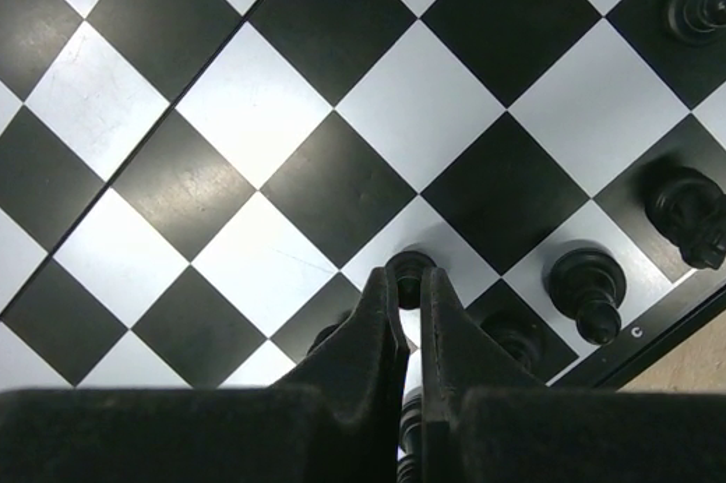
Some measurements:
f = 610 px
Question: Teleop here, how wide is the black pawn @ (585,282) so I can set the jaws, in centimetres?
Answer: 2.2

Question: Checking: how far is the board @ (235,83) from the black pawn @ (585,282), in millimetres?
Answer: 104

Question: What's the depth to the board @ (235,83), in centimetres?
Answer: 16.0

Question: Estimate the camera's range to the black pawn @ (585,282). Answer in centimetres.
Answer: 15.1

